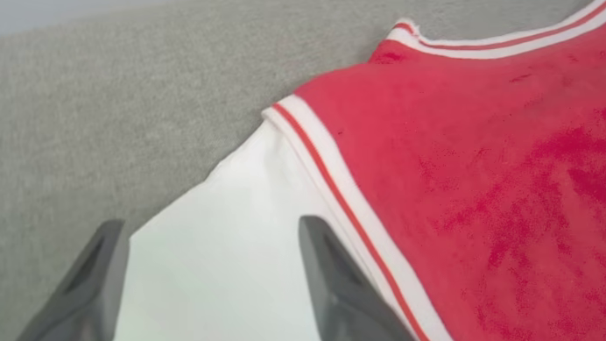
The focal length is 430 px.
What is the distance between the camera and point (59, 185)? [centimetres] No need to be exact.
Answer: 18
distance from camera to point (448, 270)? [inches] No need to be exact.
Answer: 8
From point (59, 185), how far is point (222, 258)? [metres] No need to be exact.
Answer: 0.08
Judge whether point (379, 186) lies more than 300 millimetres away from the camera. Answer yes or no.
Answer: No.
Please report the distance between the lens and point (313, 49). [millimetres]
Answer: 249
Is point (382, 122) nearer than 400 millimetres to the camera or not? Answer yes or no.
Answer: Yes.
